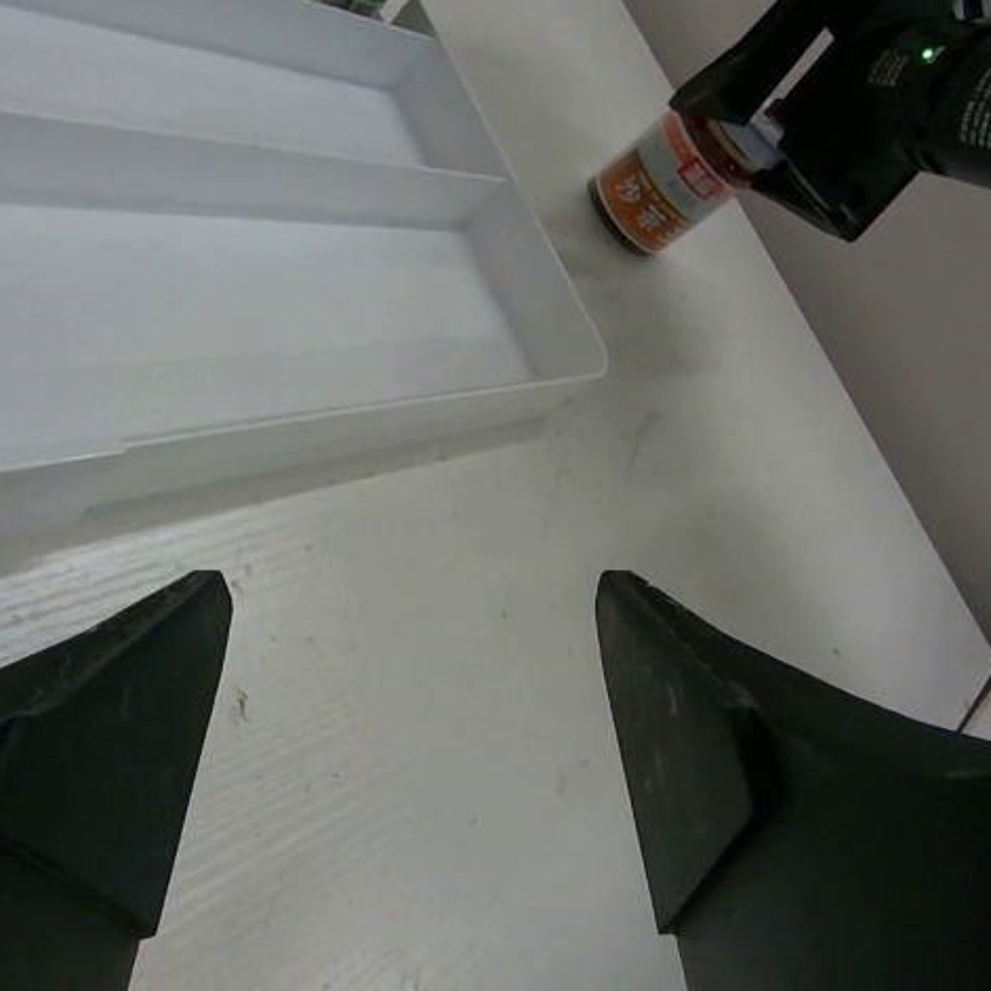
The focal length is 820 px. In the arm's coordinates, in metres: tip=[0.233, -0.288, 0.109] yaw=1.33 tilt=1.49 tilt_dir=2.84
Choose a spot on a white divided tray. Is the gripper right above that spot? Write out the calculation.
White divided tray: pixel (125, 238)
Spot straight below the gripper: (195, 722)
Offset right in the picture ≈ -0.052 m
Offset up in the picture ≈ 0.144 m
Picture right, in the arm's axes = (cos(yaw), sin(yaw)) = (cos(1.33), sin(1.33)) = (0.238, 0.971)
Picture up, in the arm's axes = (-sin(yaw), cos(yaw)) = (-0.971, 0.238)
Move = offset right * picture right + offset up * picture up = -0.052 * (0.238, 0.971) + 0.144 * (-0.971, 0.238) = (-0.152, -0.016) m
Goal = tip + move = (0.233, -0.288) + (-0.152, -0.016) = (0.081, -0.304) m
Length of the move = sqrt((-0.152)^2 + (-0.016)^2) = 0.153 m
Lined up (within 0.02 m)? 0.153 >= 0.02, so no
